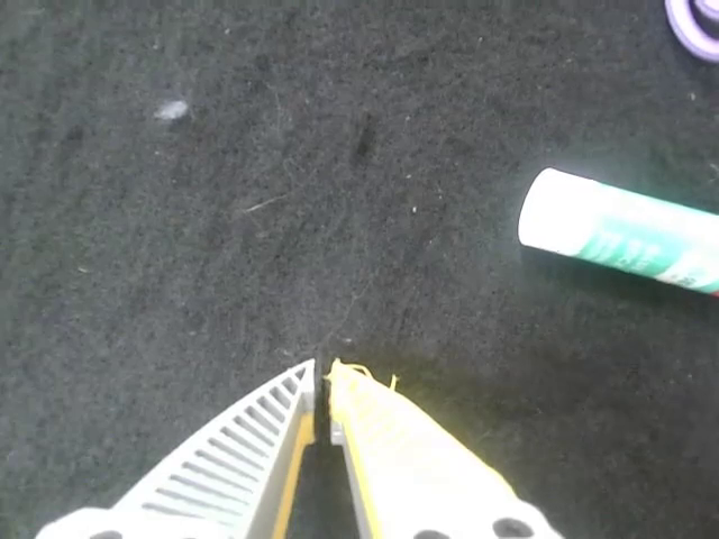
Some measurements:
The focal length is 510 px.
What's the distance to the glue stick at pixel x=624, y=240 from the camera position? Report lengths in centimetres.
about 14.0 cm

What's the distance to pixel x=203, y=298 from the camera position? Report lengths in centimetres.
about 15.4 cm

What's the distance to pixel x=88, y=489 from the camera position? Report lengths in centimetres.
about 15.0 cm

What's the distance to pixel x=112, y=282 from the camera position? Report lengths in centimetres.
about 15.5 cm

